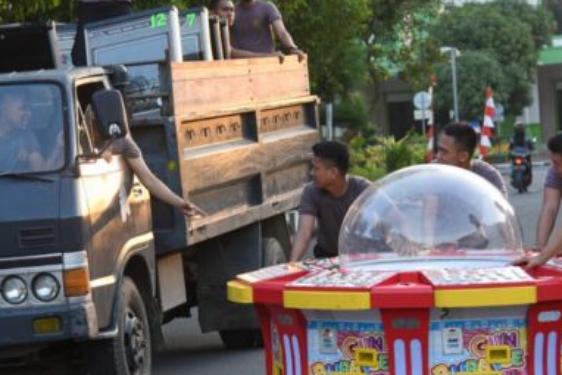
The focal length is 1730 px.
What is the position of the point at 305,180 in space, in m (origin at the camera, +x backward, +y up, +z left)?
(-15.08, 0.06, -0.21)

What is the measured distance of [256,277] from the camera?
9.10 meters

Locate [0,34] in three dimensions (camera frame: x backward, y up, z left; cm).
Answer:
(-1198, 106, 195)

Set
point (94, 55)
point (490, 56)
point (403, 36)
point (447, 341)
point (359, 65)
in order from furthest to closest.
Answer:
point (490, 56) > point (403, 36) > point (359, 65) > point (94, 55) > point (447, 341)

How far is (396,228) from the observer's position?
30.2 ft

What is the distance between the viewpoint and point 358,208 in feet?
31.2

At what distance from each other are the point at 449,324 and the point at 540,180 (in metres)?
41.2

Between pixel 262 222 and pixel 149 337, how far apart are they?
3.06 meters

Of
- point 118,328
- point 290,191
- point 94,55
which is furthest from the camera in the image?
point 290,191

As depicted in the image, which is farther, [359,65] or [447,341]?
[359,65]

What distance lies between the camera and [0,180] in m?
9.97

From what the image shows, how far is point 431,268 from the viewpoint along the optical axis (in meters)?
8.77

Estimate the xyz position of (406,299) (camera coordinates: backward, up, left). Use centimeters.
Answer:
(-809, -52, -59)

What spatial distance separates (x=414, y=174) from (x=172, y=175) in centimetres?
240

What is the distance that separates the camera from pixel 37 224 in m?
9.67

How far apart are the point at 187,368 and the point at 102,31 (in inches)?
99.9

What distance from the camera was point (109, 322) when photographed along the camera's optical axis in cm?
1010

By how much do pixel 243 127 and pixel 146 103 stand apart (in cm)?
180

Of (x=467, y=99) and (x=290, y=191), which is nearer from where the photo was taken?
(x=290, y=191)

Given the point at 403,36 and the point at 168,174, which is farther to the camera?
the point at 403,36

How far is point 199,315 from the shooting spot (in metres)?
13.0

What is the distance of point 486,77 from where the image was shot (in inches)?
3068

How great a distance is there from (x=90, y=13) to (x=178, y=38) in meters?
1.12
